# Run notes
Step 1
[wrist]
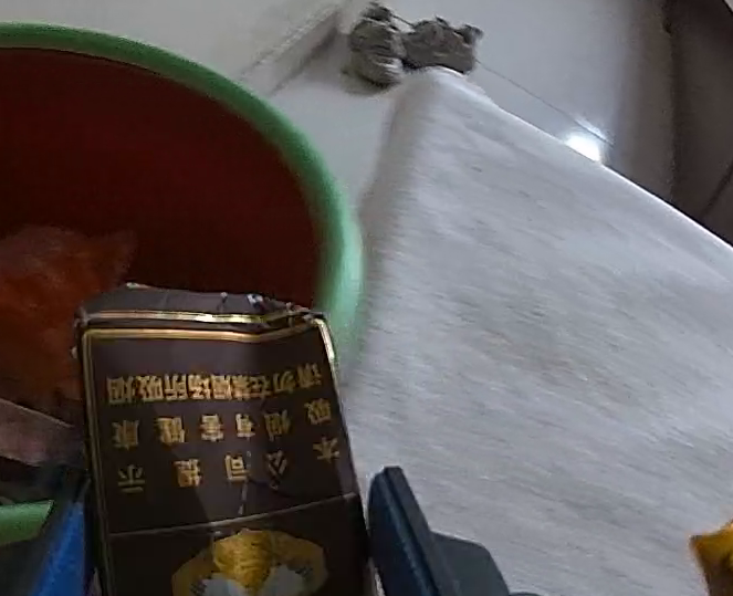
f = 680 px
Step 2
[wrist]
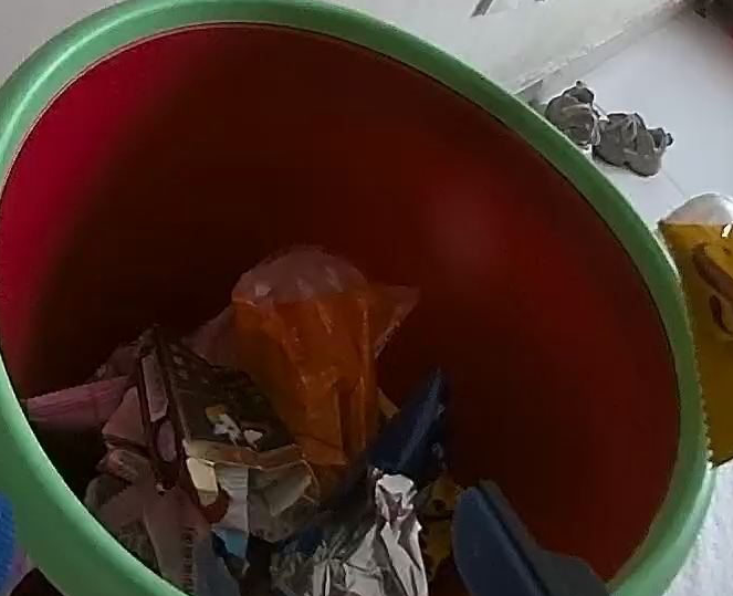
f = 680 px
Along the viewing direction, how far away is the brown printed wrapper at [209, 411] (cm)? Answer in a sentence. The image puts the brown printed wrapper at [209, 411] at a depth of 24.6cm.
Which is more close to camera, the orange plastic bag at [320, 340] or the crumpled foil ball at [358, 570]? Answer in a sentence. Of the orange plastic bag at [320, 340] and the crumpled foil ball at [358, 570], the one in front from the camera's view is the crumpled foil ball.
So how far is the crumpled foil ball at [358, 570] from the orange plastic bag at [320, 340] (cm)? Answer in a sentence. Measured in 3D, the distance from the crumpled foil ball at [358, 570] to the orange plastic bag at [320, 340] is 10.6cm.
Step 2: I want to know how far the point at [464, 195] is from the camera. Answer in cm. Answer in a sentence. The point at [464, 195] sits 30.2cm from the camera.
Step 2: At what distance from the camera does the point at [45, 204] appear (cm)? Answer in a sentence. The camera sees the point at [45, 204] at a depth of 20.7cm.
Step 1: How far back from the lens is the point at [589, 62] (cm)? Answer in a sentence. The image puts the point at [589, 62] at a depth of 155.6cm.
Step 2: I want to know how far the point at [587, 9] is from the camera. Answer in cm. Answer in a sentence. The point at [587, 9] is at a depth of 104.1cm.
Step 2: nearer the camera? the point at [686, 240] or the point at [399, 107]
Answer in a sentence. Comparing the point at [686, 240] with the point at [399, 107], the nearer to the camera is the point at [686, 240].
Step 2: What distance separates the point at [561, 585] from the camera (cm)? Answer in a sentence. Measured from the camera, the point at [561, 585] is 8.4cm away.
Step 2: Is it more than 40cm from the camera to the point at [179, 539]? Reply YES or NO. NO.
